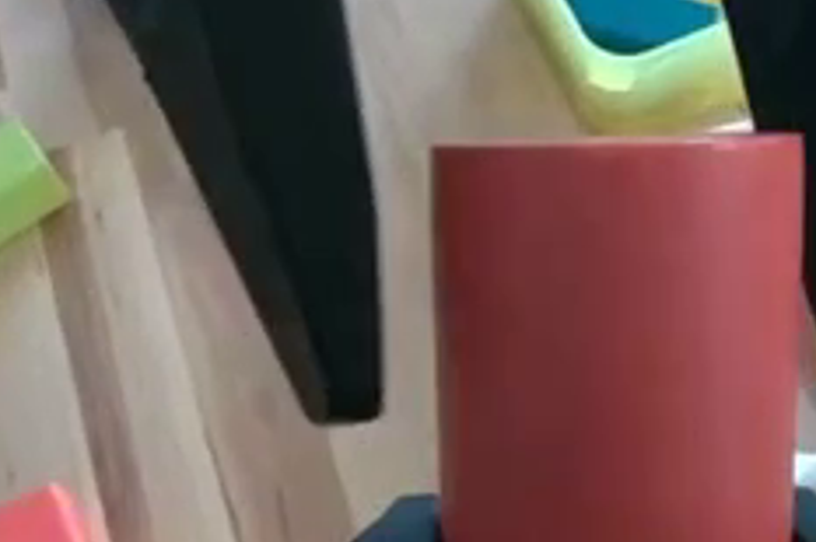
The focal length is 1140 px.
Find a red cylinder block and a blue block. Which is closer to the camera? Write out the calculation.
Red cylinder block: at (618, 487), depth ~ 8.4 cm
Blue block: at (611, 1), depth ~ 48.3 cm
Depths: 8.4 < 48.3
Closer: red cylinder block
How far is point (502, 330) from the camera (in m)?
0.085
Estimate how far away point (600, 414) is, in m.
0.083
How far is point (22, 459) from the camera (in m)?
0.435
